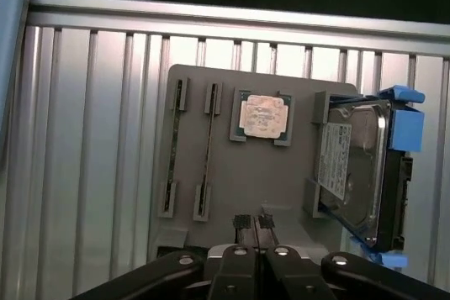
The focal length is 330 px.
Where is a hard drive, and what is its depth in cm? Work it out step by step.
Pixel: (354, 161)
Opposite edges: (364, 101), (364, 242)
Size in the image = 242 - 101 = 141 px
True size ≈ 10.3 cm
Depth = focal length * true size / size in the image = 330 * 10.3 / 141 = 24.1 cm
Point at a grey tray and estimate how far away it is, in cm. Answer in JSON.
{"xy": [246, 177], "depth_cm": 35.8}
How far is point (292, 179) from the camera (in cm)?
36.0
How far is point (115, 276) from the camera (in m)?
0.36
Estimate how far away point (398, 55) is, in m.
0.37
